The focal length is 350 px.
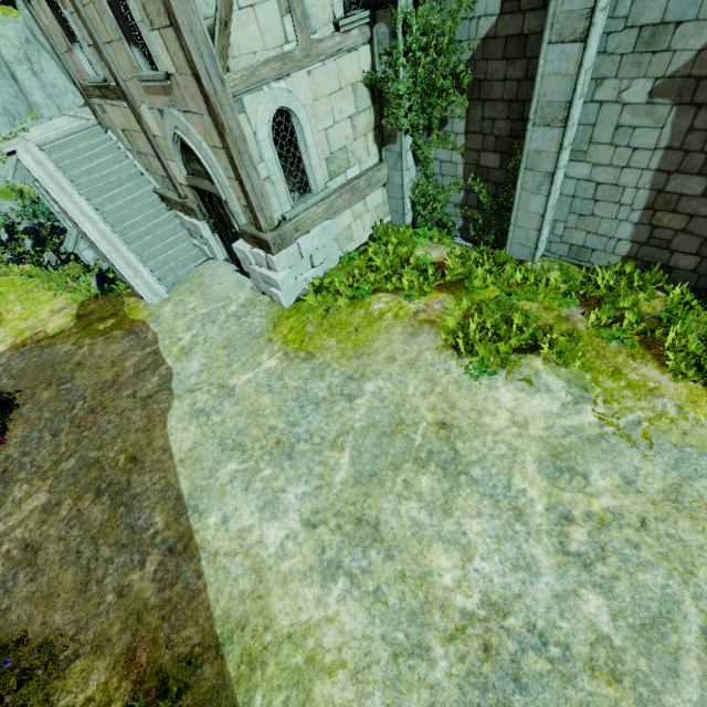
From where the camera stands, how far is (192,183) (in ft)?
29.4

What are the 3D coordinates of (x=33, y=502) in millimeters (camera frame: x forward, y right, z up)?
(6699, -6061, -2816)

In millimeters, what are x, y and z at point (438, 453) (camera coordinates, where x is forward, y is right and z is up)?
(5797, 1386, -1639)

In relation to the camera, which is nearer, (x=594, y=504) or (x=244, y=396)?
(x=594, y=504)

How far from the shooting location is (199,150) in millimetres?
7688

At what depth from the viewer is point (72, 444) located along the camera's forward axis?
7.45 meters

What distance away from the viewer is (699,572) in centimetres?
398

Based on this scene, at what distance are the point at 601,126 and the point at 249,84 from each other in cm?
631

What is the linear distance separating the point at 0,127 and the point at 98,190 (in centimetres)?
1020

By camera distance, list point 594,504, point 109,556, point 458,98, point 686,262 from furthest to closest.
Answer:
point 458,98 → point 686,262 → point 109,556 → point 594,504

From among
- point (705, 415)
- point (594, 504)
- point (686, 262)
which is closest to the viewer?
point (594, 504)

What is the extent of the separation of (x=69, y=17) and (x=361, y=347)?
10.1m

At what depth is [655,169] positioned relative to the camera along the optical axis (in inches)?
237

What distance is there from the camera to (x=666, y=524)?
4352mm

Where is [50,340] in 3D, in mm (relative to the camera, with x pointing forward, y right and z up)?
(10273, -8813, 369)

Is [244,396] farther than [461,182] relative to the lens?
No

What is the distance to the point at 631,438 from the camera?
506 cm

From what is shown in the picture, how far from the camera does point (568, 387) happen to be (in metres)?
5.77

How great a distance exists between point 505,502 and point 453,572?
3.97 feet

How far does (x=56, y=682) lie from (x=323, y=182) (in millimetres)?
9865

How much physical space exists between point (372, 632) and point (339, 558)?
0.95 m

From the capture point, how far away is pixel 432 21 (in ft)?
22.7
